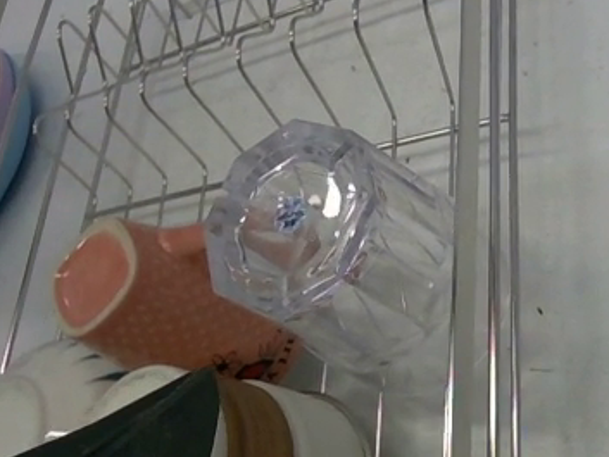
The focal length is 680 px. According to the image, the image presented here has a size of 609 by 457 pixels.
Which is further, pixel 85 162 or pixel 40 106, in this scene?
pixel 40 106

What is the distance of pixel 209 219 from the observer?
0.23 m

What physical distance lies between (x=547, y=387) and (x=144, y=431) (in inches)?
7.52

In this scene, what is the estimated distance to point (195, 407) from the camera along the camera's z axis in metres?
0.14

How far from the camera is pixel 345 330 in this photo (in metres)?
0.22

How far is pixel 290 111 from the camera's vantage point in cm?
41.2

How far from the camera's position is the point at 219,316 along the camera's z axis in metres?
0.27

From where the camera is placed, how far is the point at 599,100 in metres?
0.29

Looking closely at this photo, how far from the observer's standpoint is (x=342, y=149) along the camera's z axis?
0.689 feet

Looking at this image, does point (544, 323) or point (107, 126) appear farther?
point (107, 126)

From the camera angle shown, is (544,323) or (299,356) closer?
(544,323)

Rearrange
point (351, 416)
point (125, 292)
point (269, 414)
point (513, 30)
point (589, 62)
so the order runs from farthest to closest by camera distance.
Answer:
point (513, 30) → point (589, 62) → point (351, 416) → point (125, 292) → point (269, 414)

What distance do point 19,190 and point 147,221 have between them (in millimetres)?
163

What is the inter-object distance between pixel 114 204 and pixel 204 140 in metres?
0.08

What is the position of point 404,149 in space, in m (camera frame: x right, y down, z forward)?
(0.051, -0.040, 0.348)

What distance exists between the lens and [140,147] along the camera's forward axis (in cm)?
45.5

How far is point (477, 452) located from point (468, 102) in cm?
14.4

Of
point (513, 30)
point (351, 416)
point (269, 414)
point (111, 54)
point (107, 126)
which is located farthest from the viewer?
point (111, 54)

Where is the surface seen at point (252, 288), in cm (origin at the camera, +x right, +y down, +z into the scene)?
(-1.5, 1.9, 21.3)

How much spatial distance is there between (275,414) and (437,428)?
0.08m

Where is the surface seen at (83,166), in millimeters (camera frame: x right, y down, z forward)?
(-157, -44, 526)

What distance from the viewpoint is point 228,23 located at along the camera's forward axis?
1.582 feet

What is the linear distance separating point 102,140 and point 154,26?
0.10m
